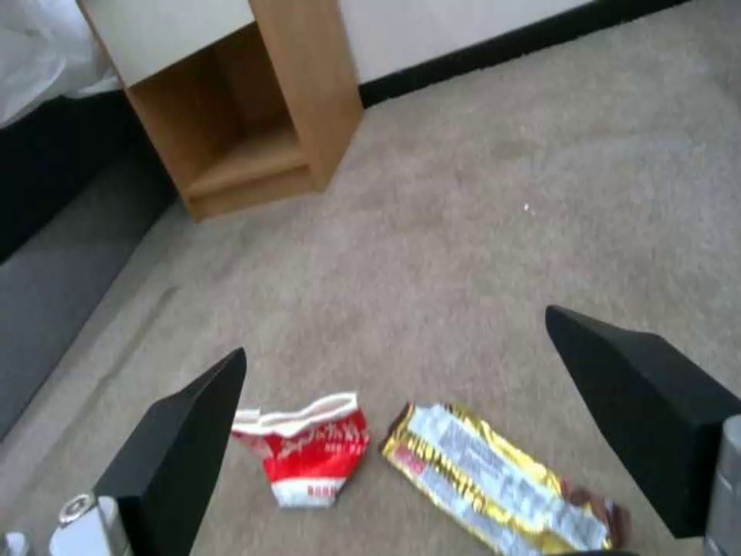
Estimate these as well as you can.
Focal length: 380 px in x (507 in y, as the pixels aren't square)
(1) Is the crushed red-and-white cup small enough across to fit a 150 mm opening? (Y/N)
Solution: Y
(2) Now determine: the shiny yellowish wrapper or the crushed red-and-white cup, which is farther from the camera?
Solution: the crushed red-and-white cup
